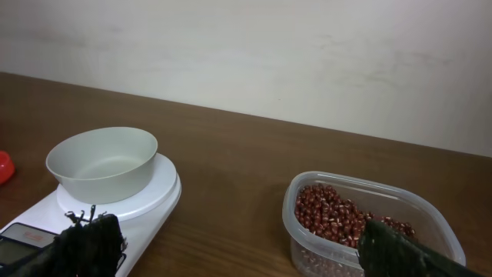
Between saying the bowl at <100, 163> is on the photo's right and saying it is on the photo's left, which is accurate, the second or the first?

the second

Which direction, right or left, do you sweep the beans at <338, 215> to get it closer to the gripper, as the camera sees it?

left

